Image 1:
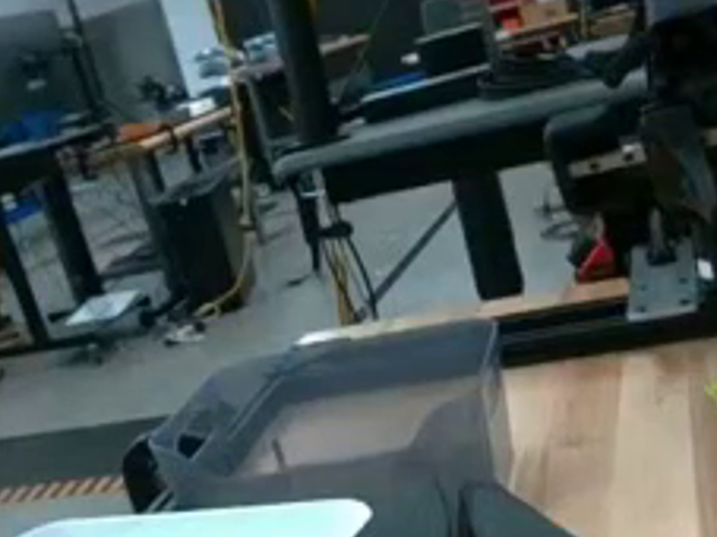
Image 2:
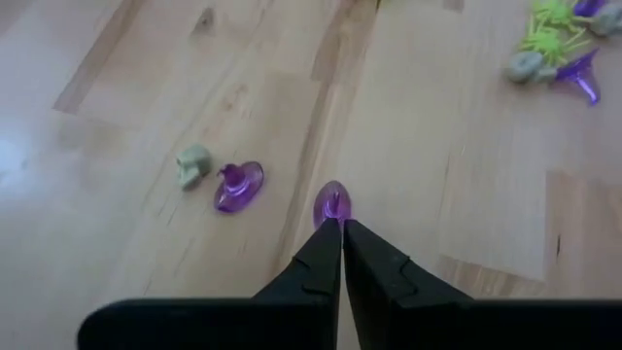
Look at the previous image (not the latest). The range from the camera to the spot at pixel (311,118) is 121.6 centimeters.
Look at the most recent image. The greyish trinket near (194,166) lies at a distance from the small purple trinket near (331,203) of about 5.6 centimeters.
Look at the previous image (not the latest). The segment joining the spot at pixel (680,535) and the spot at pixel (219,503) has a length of 24.7 centimeters.
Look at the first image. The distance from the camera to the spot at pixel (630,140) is 60.2 centimeters.
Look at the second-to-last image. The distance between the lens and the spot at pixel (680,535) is 48.9 centimeters.
